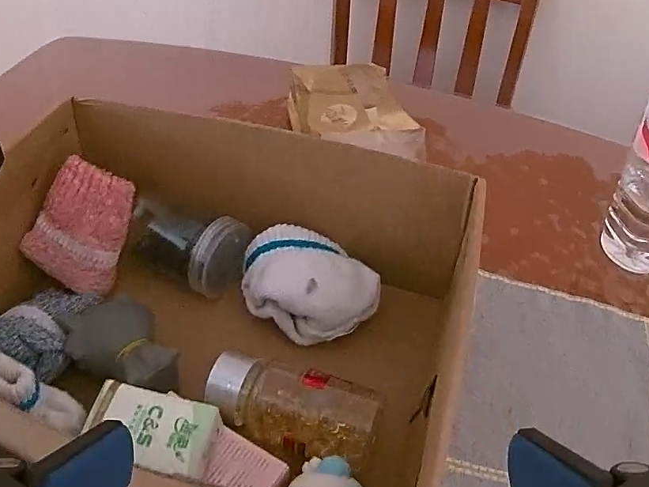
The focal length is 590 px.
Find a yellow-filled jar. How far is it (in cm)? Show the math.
Pixel: (303, 392)
Endpoints: (205, 392), (375, 433)
Size in the image = √((375 - 205)² + (433 - 392)²) = 175 px
Actual size ≈ 9.1 cm
Depth = focal length · actual size / size in the image = 590 · 9.1 / 175 = 30.7 cm
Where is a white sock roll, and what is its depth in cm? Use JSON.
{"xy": [306, 285], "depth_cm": 34.3}
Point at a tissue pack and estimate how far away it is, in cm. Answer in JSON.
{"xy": [160, 423], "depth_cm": 27.1}
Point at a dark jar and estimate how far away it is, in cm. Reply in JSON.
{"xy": [192, 247], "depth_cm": 36.3}
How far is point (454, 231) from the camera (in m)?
0.355
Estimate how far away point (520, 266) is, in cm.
43.6
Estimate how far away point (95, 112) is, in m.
0.370
